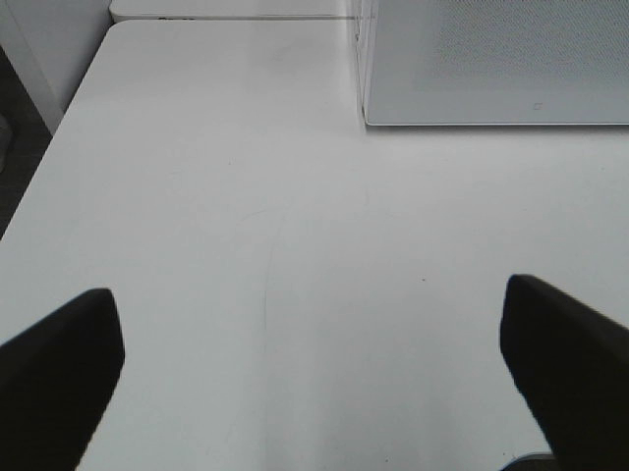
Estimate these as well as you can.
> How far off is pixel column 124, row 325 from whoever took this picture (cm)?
40.1 centimeters
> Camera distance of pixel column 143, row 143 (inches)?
21.3 inches
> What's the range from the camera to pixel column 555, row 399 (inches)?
3.9 inches
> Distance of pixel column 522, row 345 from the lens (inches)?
4.4 inches
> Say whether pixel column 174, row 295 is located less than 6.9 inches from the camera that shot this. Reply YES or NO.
NO
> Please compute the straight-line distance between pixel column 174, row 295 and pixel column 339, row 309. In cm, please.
14.2 centimeters
